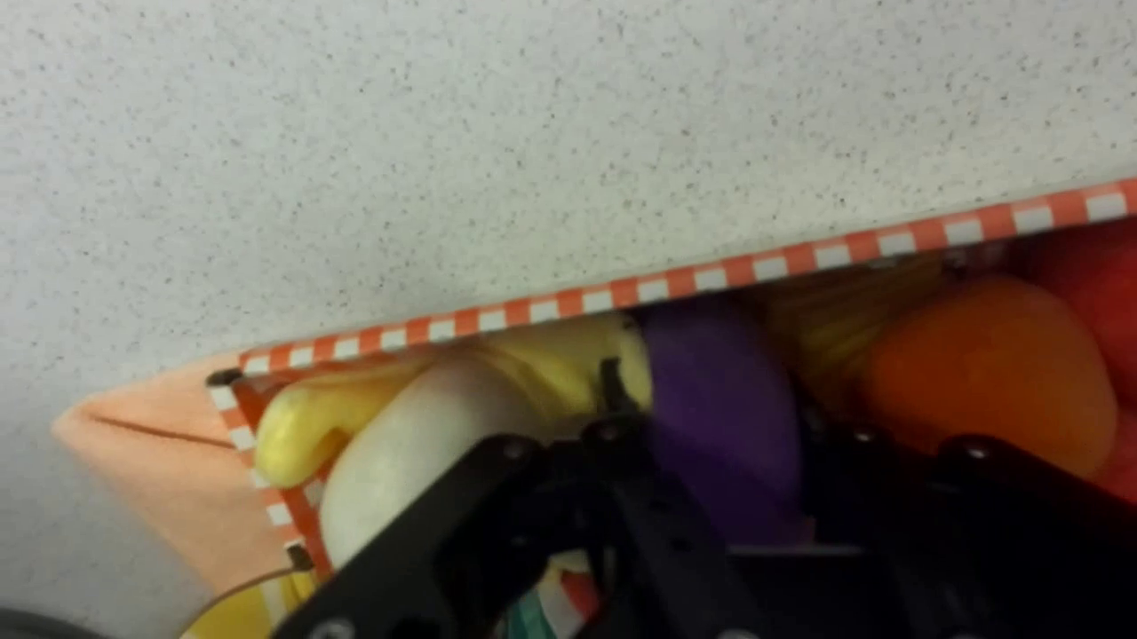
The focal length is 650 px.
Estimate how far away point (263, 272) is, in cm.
24.0
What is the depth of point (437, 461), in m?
0.144
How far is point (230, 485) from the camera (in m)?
0.266
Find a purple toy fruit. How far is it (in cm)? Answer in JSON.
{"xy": [723, 382], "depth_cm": 14.5}
